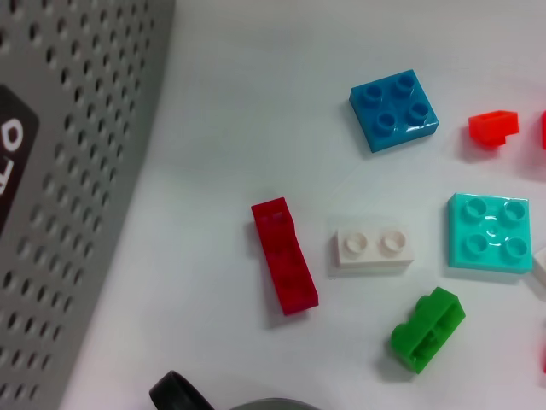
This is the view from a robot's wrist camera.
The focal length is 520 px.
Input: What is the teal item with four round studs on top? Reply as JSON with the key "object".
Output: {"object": "toy building brick"}
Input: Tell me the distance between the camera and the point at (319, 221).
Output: About 233 millimetres.
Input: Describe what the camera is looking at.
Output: Several colourful toy building bricks are scattered on a white surface, including blue, teal, green, white and red pieces. A grey part covered in small holes fills the left side, and some dark parts show at the bottom edge.
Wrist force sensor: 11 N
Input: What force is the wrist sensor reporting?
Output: 11 N
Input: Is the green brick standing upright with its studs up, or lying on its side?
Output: Lying on its side
